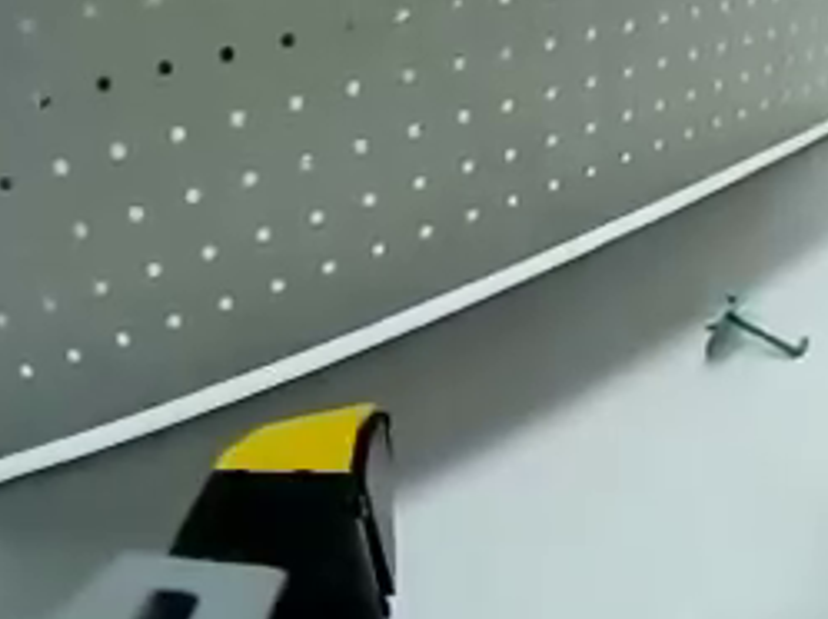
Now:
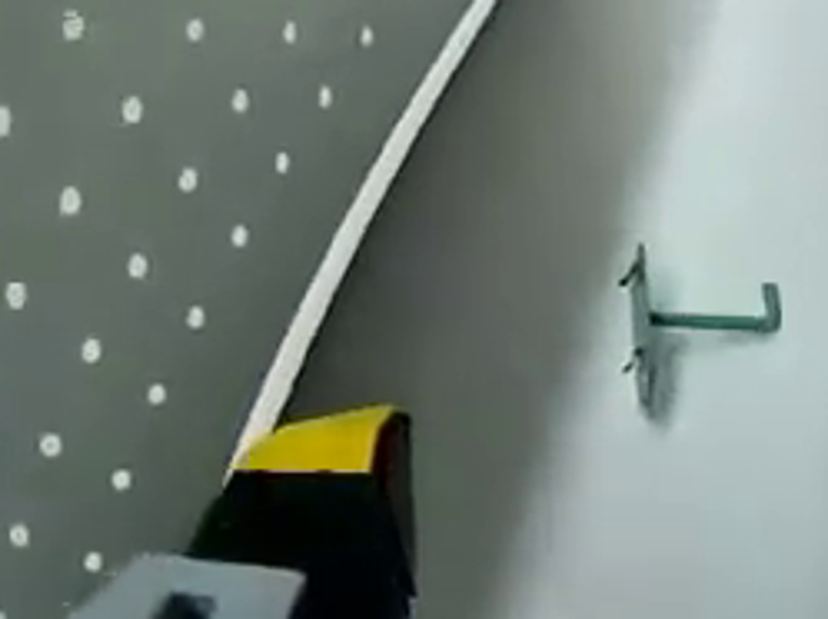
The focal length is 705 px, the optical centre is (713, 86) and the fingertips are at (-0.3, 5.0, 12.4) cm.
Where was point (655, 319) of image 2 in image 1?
[732, 317]
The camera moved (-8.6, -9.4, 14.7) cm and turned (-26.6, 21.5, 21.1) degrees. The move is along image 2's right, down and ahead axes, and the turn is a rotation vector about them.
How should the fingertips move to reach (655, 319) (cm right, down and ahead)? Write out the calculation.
Match in image 1: (732, 317)
Lens distortion: small
Without the rotation = (732, 317) rotated by (26.6, -21.5, -21.1) degrees = (487, 16)
Parallax in y = 16 - 319 = -303 px
Pixels from centre = 16 - 86 = -70 px
Depth = (focal length × move down - pixels from centre × move ahead) / parallax = (705 × (-9.4) - (-70) × 14.7) / (-303) = (-6627 - (-1029)) / (-303) = -5598 / (-303) = 18.5 cm
Right of the camera ≈ -1.6 cm
Down from the camera ≈ 6.4 cm
Offset = (right, down, depth) - fingertips = (-1.6, 6.4, 18.5) - (-0.3, 5.0, 12.4) = (-1.3, 1.4, 6.1) cm
Between the fingers? no
